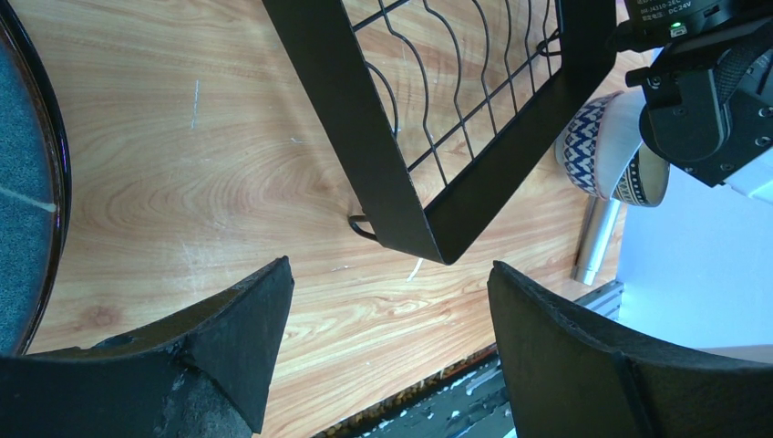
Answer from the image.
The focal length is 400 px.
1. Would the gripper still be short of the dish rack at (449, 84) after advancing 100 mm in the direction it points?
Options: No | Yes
Yes
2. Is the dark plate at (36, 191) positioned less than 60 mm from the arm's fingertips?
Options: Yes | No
No
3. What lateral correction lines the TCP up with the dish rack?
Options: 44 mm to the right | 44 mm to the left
44 mm to the right
